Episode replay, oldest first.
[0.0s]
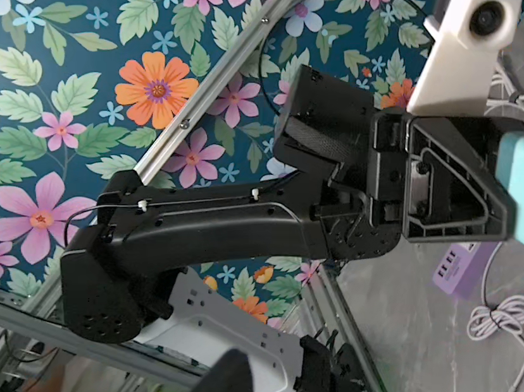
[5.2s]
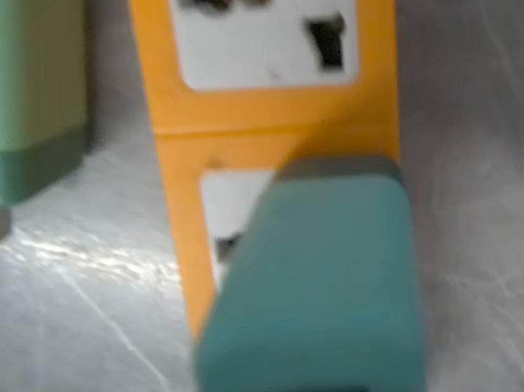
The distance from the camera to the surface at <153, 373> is 16.2 cm.
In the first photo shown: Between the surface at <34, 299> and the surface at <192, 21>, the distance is 51.2 cm.
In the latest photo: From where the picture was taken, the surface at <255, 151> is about 8.9 cm away.
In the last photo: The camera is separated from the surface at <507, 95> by 10.4 cm.
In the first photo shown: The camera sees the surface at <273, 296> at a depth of 96.0 cm.
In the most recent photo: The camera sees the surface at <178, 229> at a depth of 10.0 cm.
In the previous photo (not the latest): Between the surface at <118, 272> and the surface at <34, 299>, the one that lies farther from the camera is the surface at <34, 299>.
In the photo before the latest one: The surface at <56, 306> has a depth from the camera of 89.2 cm.
